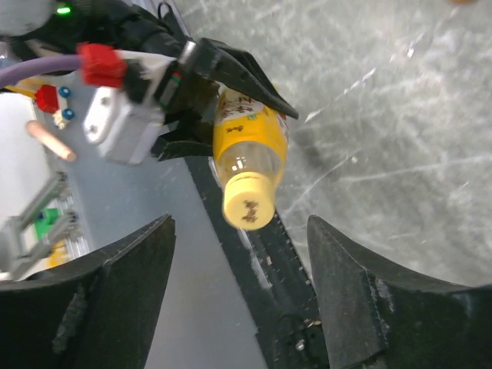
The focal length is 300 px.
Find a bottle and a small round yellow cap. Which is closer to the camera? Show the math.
Bottle: at (250, 131), depth: about 21.5 cm
Small round yellow cap: at (248, 207), depth: about 17.2 cm
Compare the depths: 17.2 < 21.5
Answer: small round yellow cap
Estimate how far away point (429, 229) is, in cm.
34.3
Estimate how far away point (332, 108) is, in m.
0.409
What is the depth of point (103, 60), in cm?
15.2
